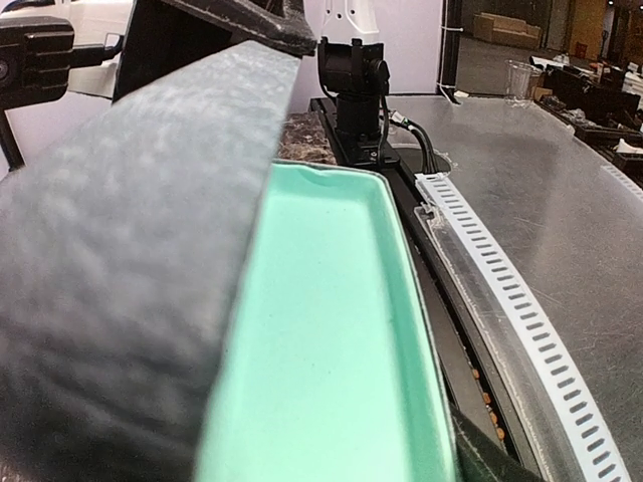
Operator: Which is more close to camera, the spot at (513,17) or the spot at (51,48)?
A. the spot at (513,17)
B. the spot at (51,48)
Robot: B
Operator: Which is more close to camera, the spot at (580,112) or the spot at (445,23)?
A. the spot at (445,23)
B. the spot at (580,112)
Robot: A
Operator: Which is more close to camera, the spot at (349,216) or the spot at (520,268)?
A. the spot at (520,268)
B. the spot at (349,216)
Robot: B
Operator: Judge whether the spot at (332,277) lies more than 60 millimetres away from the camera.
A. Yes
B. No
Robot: A
